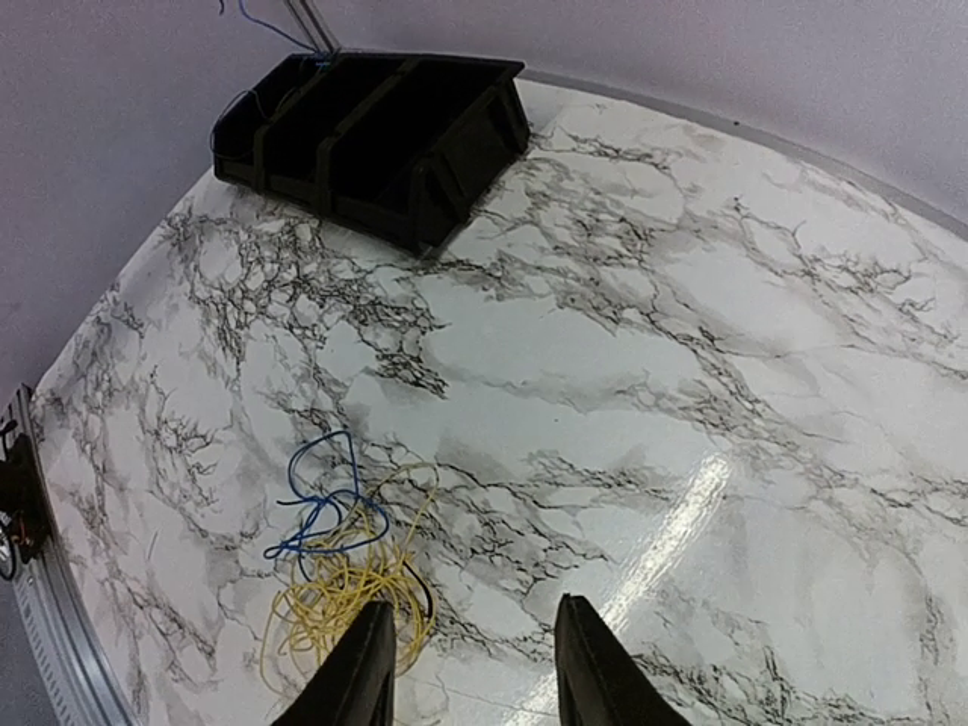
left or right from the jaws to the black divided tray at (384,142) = left
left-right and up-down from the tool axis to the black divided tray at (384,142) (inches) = left by 3.1; up by 2.8
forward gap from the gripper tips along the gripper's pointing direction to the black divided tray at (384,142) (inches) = 17.0
